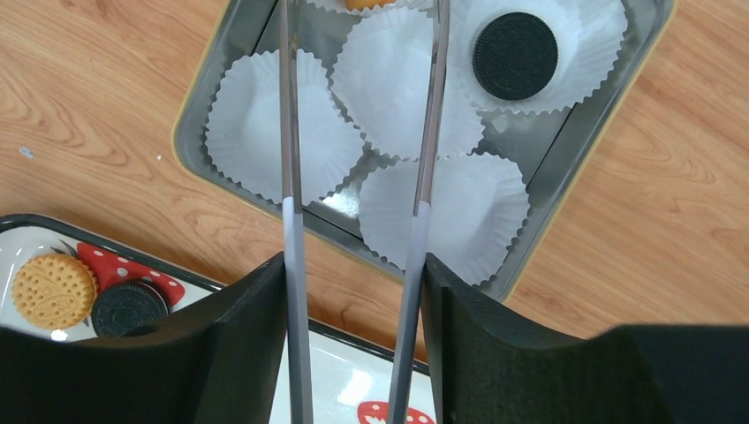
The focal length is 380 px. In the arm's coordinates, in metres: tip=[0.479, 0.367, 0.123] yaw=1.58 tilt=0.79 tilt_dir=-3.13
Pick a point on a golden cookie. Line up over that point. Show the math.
Golden cookie: pixel (54, 291)
Spot straight below the gripper: (361, 234)
Offset right in the image ≈ -0.190 m
Offset up in the image ≈ -0.037 m
Image right, in the arm's axes = (cos(yaw), sin(yaw)) = (cos(1.58), sin(1.58)) = (-0.009, 1.000)
Image up, in the arm's axes = (-sin(yaw), cos(yaw)) = (-1.000, -0.009)
Move = offset right × image right + offset up × image up = -0.190 × (-0.009, 1.000) + (-0.037) × (-1.000, -0.009) = (0.039, -0.190) m
Goal = tip + move = (0.479, 0.367) + (0.039, -0.190) = (0.518, 0.177) m
Length of the move = √(0.039² + (-0.190)²) = 0.194 m
Lined up before the move (within 0.02 m)? 0.194 ≥ 0.02, so no
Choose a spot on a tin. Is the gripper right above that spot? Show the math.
Tin: pixel (199, 106)
Spot straight below the gripper: (361, 234)
Offset right in the image ≈ -0.078 m
Offset up in the image ≈ 0.067 m
Image right, in the arm's axes = (cos(yaw), sin(yaw)) = (cos(1.58), sin(1.58)) = (-0.009, 1.000)
Image up, in the arm's axes = (-sin(yaw), cos(yaw)) = (-1.000, -0.009)
Move = offset right × image right + offset up × image up = -0.078 × (-0.009, 1.000) + 0.067 × (-1.000, -0.009) = (-0.066, -0.079) m
Goal = tip + move = (0.479, 0.367) + (-0.066, -0.079) = (0.413, 0.288) m
Length of the move = √((-0.066)² + (-0.079)²) = 0.103 m
Lined up (within 0.02 m)? 0.103 ≥ 0.02, so no
